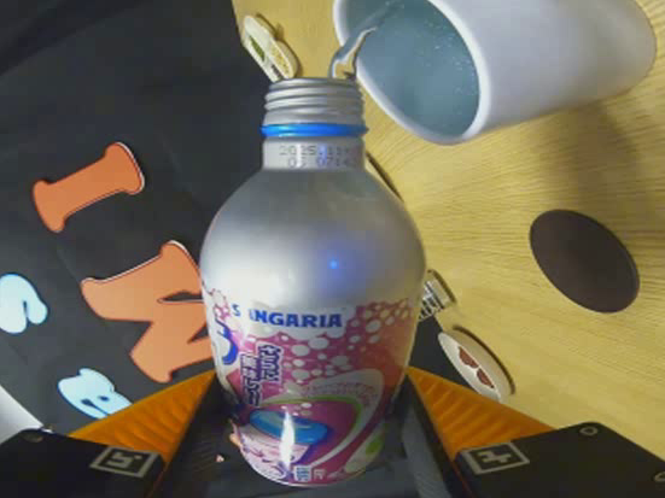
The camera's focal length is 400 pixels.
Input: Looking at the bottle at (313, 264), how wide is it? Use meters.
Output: Something like 0.060 m.
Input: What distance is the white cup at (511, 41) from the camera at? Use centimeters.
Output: Somewhere near 8.4 cm.
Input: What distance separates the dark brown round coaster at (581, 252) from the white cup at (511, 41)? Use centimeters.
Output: Straight line: 17.8 cm.
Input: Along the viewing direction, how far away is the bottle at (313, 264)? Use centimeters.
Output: That's 9.0 cm.
